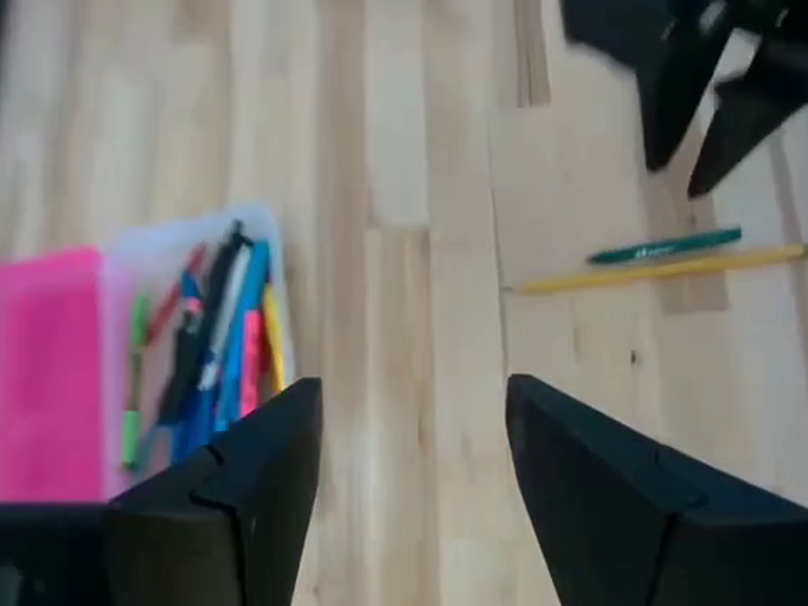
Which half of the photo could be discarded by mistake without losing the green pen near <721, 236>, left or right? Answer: Left
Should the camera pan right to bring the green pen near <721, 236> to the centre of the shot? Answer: Yes
